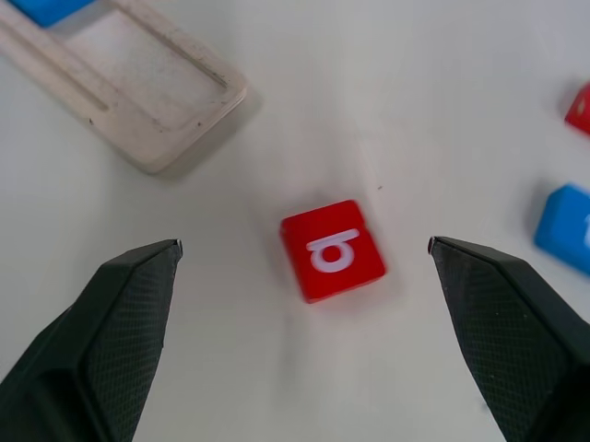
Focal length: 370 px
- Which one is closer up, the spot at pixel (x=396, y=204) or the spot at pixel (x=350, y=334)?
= spot at pixel (x=350, y=334)
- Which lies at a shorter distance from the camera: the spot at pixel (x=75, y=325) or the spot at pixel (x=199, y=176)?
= spot at pixel (x=75, y=325)
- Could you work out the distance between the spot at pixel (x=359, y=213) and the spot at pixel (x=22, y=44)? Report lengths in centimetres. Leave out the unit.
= 17.3
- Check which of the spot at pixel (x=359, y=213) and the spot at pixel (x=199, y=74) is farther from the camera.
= spot at pixel (x=199, y=74)
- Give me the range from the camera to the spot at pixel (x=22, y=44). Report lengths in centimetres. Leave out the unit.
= 16.7
